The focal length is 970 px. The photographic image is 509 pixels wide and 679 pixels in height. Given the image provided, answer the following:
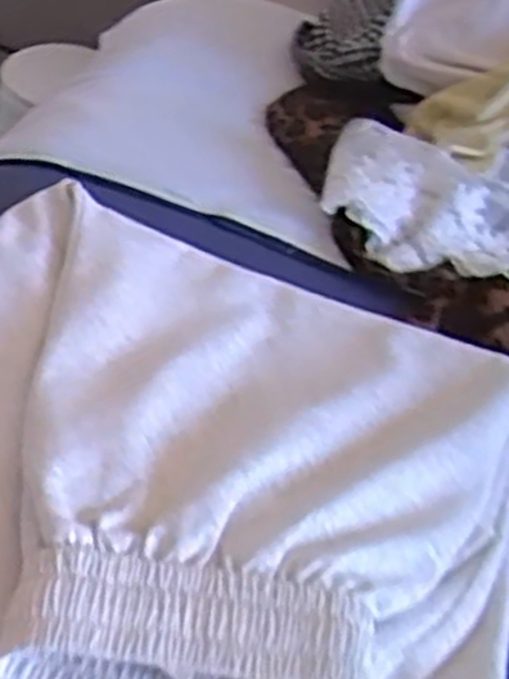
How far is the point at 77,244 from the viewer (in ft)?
1.80

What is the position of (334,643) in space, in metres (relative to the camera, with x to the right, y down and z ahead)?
(0.030, 0.116, 0.372)

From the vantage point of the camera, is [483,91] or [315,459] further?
[483,91]

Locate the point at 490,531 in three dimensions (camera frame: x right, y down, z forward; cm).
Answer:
(11.0, 9.0, 46.2)

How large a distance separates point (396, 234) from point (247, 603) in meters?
0.31

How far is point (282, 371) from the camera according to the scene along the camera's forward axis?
525mm

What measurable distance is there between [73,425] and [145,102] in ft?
1.33

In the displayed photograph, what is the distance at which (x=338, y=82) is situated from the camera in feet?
2.50

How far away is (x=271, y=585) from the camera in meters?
0.39

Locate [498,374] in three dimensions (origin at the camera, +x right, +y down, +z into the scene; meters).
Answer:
(0.132, 0.019, 0.542)

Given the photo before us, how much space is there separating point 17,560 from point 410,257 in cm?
32.6

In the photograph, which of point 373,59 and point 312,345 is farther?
point 373,59

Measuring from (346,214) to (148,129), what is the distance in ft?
0.61

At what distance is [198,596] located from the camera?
0.38 m

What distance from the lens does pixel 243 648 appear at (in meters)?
0.37

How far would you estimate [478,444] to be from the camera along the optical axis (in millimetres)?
489

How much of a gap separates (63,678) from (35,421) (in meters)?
0.12

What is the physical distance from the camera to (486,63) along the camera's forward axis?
2.163ft

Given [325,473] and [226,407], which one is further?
[226,407]

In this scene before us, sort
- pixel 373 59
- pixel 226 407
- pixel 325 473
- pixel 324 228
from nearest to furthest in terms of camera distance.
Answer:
1. pixel 325 473
2. pixel 226 407
3. pixel 324 228
4. pixel 373 59

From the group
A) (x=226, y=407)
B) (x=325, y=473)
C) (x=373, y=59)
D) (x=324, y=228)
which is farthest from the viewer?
(x=373, y=59)

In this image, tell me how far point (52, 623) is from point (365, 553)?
0.442ft

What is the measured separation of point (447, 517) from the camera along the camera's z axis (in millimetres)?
454
